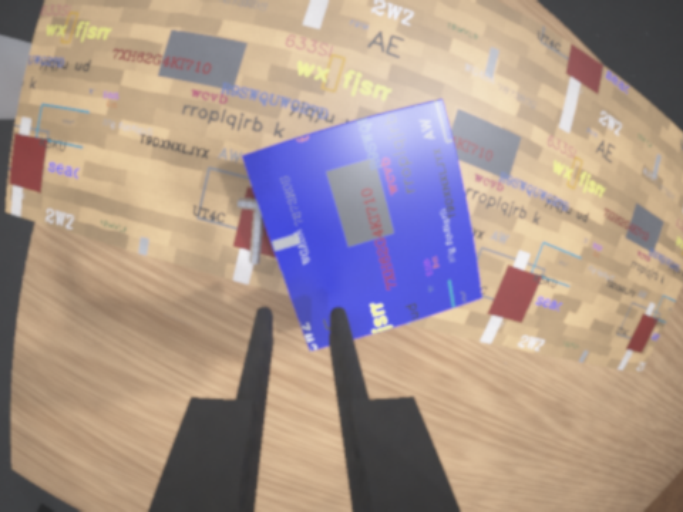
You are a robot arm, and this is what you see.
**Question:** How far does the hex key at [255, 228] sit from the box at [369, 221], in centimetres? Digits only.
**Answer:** 7.0

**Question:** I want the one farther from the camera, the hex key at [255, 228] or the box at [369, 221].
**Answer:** hex key

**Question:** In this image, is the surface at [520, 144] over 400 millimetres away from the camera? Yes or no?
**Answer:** No

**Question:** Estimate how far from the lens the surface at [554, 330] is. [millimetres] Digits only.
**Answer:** 262

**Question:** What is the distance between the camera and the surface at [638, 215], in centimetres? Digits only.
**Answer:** 24.2

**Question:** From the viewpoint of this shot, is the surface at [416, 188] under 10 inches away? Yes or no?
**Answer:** Yes

